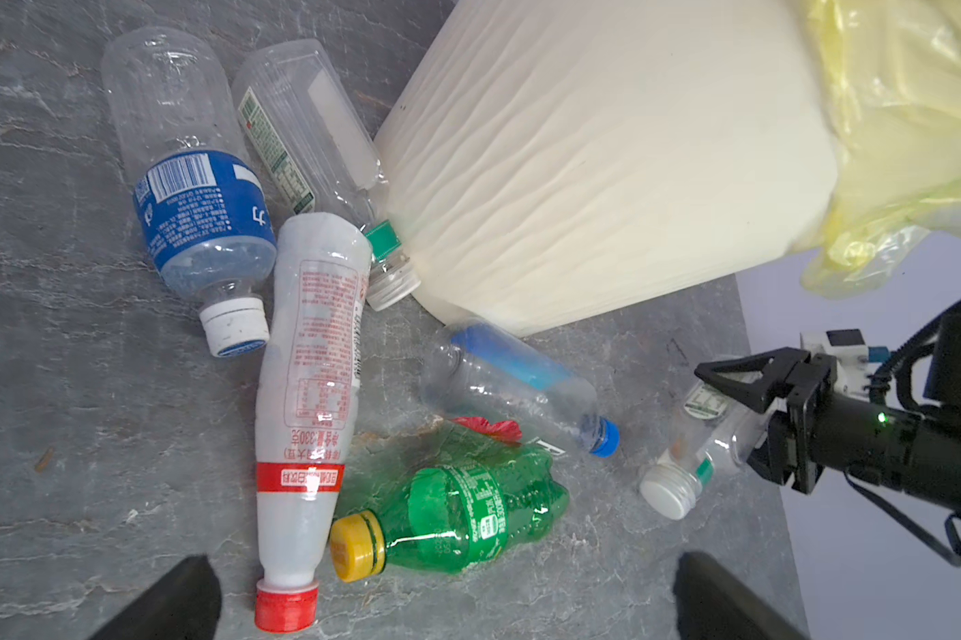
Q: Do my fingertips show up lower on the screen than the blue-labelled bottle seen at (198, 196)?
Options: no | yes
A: yes
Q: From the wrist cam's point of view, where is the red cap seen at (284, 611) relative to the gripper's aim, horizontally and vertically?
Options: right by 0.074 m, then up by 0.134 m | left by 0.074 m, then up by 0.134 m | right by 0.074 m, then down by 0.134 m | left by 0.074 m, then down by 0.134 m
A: left by 0.074 m, then down by 0.134 m
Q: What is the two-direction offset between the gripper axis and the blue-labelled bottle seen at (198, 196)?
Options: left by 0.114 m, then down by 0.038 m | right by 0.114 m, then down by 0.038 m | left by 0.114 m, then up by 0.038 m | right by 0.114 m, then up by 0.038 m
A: left by 0.114 m, then up by 0.038 m
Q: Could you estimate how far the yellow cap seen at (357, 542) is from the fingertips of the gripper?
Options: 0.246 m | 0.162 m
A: 0.162 m
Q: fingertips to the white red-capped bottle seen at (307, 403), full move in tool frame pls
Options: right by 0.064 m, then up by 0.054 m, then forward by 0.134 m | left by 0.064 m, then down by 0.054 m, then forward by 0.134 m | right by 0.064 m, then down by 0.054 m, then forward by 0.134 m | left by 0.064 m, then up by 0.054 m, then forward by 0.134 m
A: left by 0.064 m, then down by 0.054 m, then forward by 0.134 m
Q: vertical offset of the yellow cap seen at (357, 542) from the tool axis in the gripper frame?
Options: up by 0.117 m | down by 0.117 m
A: down by 0.117 m
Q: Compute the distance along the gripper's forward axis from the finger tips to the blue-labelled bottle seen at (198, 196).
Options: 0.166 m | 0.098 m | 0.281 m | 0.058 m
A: 0.166 m
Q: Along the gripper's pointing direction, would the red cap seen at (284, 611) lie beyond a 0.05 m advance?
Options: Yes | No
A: Yes
